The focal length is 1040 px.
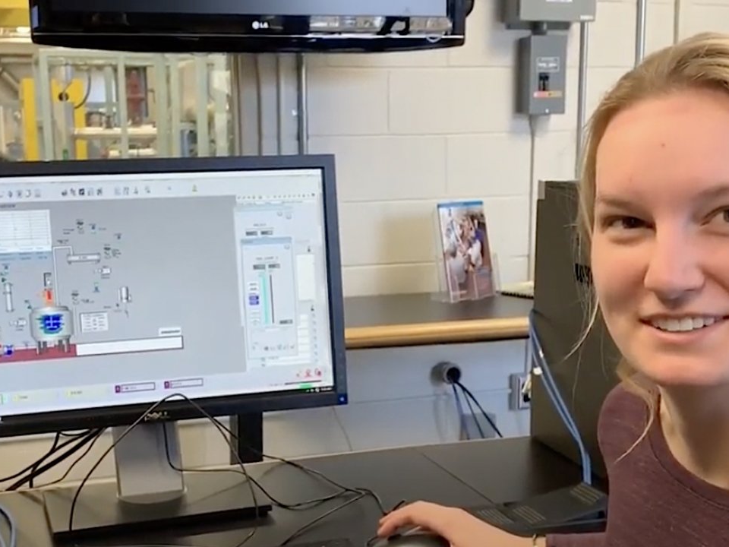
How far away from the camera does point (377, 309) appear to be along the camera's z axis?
7.31ft

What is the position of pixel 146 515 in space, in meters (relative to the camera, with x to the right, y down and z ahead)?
(-0.28, 0.31, 1.32)

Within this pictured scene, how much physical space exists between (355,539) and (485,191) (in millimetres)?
1311

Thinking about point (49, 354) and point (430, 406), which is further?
point (430, 406)

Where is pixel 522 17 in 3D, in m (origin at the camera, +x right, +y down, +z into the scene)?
(0.35, -0.57, 2.31)

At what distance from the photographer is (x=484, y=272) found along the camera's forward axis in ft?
7.69

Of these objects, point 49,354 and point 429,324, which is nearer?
point 49,354

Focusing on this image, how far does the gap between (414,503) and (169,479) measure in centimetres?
33

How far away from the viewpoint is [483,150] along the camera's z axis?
7.92 ft

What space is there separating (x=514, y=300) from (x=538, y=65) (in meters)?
0.54

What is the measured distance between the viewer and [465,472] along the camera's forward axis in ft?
5.00

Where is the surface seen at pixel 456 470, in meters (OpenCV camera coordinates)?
(0.14, 0.29, 1.53)

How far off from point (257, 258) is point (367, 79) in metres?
1.07

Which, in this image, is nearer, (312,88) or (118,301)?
(118,301)

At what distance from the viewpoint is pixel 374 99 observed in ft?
7.63

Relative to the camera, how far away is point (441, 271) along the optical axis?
2.31m

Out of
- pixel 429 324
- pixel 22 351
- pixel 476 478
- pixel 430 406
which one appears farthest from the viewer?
pixel 430 406

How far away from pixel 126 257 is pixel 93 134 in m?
1.32

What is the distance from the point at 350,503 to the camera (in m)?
1.39

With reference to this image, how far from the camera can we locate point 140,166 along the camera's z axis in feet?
4.22

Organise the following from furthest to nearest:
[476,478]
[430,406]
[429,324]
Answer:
[430,406] → [429,324] → [476,478]

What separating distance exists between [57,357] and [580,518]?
2.26ft

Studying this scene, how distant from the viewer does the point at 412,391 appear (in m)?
2.43
